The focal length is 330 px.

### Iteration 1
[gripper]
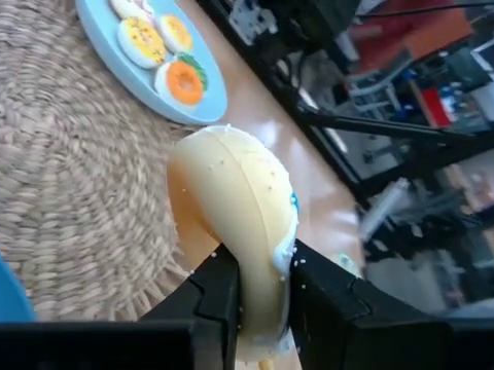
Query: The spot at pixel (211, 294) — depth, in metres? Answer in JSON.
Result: {"value_m": 0.067}
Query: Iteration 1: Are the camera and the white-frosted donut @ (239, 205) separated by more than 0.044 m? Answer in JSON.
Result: {"value": true}
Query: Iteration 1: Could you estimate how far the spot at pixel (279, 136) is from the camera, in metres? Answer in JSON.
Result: {"value_m": 0.528}

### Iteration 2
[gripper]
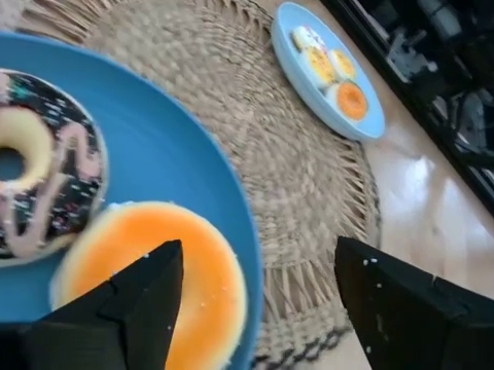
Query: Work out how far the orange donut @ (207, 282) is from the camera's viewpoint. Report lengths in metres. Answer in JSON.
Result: {"value_m": 0.144}
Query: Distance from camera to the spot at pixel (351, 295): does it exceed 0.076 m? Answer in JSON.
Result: {"value": true}

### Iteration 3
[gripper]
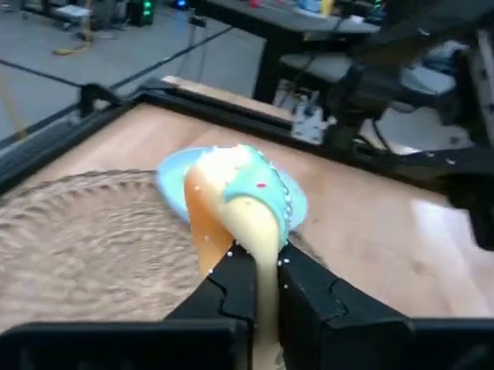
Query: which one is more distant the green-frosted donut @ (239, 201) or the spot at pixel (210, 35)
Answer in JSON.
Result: {"value": "spot at pixel (210, 35)"}
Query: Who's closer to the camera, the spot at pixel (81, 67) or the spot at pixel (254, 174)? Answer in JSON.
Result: {"value": "spot at pixel (254, 174)"}

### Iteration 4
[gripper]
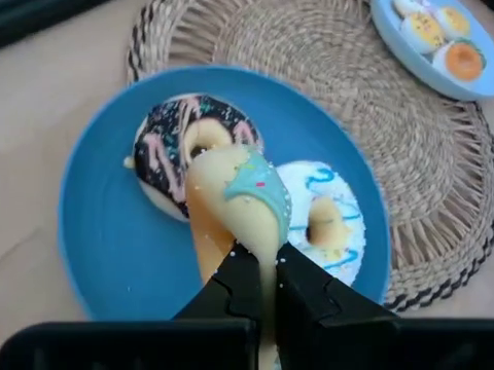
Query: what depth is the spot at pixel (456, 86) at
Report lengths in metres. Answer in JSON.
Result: {"value_m": 0.345}
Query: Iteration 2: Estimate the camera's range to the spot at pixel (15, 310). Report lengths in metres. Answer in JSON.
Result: {"value_m": 0.125}
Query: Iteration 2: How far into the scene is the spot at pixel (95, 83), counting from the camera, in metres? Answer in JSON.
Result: {"value_m": 0.166}
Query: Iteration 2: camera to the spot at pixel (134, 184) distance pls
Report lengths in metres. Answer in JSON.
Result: {"value_m": 0.174}
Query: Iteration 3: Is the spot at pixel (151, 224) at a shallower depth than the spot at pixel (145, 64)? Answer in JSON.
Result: {"value": true}
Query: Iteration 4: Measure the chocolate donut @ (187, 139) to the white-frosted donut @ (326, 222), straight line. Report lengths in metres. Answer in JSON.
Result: {"value_m": 0.093}
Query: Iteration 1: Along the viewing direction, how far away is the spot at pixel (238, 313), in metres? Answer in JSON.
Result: {"value_m": 0.087}
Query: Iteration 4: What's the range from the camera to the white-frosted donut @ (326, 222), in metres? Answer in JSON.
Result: {"value_m": 0.194}
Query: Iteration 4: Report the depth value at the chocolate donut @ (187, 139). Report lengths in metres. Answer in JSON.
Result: {"value_m": 0.191}
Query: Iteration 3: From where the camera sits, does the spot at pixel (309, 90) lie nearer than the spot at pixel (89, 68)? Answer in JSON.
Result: {"value": true}
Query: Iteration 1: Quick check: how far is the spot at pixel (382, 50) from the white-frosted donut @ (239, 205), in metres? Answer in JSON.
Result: {"value_m": 3.903}
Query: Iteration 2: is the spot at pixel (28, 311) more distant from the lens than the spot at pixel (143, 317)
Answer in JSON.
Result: {"value": true}
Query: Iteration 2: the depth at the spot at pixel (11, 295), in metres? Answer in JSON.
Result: {"value_m": 0.126}
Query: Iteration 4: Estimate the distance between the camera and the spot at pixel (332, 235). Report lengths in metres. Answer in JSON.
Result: {"value_m": 0.194}
